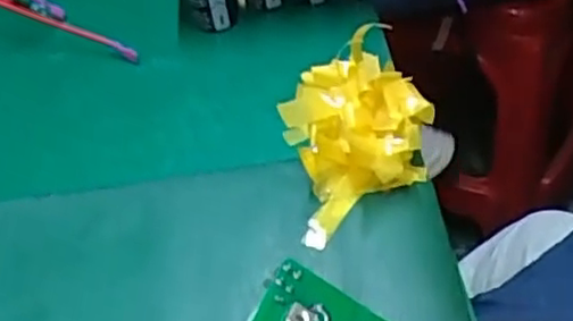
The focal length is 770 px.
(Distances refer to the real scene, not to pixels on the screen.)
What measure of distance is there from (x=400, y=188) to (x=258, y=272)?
0.322 ft

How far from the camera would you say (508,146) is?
1182mm

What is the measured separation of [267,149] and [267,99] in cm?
5.3

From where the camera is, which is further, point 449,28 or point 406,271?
point 449,28

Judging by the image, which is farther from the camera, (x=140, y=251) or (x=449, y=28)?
(x=449, y=28)

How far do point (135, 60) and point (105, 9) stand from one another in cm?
23.5

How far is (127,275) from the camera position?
432 millimetres

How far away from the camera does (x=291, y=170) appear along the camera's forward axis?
494mm

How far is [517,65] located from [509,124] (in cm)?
11.7

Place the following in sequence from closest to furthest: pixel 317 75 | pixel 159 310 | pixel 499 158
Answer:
pixel 159 310
pixel 317 75
pixel 499 158

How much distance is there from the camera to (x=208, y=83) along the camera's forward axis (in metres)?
0.553

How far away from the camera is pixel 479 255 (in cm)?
65.1

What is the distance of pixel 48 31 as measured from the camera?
59.7 centimetres

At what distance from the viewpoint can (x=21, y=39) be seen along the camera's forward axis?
1.990ft

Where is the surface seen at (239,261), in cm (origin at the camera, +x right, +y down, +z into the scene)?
(-2.7, 5.8, 44.7)

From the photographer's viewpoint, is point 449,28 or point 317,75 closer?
point 317,75

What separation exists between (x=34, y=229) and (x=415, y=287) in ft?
0.729

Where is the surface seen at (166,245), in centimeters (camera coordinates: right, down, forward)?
(-6.8, 4.9, 44.9)

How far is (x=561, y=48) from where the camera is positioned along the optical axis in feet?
3.539

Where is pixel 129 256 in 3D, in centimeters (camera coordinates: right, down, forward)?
(-8.7, 5.4, 44.2)

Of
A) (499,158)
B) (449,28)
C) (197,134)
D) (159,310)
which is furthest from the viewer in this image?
(499,158)

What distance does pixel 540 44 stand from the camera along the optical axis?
1.045m

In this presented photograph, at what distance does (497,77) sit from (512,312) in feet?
2.203
